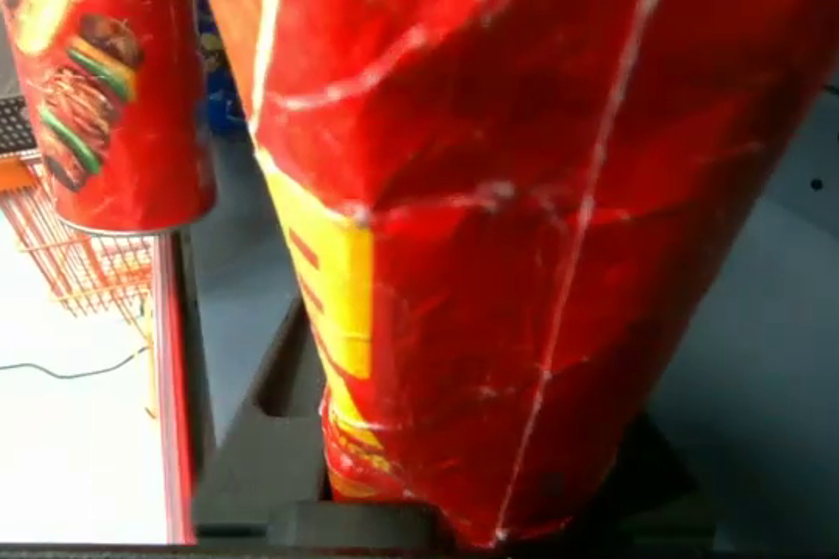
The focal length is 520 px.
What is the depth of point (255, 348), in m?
0.213
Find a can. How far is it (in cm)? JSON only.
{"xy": [104, 52], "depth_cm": 16.6}
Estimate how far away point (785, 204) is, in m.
0.242
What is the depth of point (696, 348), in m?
0.208
